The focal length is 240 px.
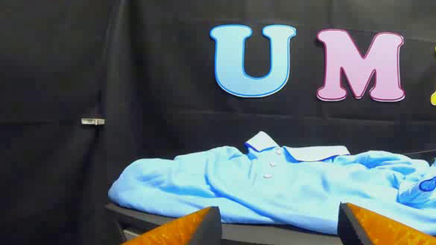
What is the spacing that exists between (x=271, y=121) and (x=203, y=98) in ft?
0.97

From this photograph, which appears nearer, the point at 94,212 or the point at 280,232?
the point at 280,232

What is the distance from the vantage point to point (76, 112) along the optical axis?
37.74 inches

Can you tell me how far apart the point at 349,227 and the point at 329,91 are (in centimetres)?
85.0

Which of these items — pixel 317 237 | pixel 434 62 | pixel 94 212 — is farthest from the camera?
pixel 94 212

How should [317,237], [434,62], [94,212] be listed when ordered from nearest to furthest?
[317,237] < [434,62] < [94,212]

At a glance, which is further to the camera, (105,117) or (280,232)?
(105,117)

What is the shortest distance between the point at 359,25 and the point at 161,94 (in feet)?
2.96

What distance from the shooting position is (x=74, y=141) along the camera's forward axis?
951 millimetres

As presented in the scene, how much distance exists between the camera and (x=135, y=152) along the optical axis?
1.09 meters

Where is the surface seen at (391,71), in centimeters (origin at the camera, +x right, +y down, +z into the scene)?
(67.7, -22.7, 77.4)

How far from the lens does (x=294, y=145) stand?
904mm

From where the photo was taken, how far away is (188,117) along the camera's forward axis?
1026mm

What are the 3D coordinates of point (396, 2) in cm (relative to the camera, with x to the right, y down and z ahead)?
(74.5, -60.7, 73.0)

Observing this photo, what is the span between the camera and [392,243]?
0.260 feet

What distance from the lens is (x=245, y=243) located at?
192 mm

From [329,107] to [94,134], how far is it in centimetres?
103.0

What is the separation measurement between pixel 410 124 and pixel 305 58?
53.7 centimetres

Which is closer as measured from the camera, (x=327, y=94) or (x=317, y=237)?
(x=317, y=237)

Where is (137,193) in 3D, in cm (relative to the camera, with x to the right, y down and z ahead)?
(-9.1, 8.9, 25.0)

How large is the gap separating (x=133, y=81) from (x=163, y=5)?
1.361 ft

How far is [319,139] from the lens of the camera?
874 millimetres

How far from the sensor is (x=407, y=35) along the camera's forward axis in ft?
2.41
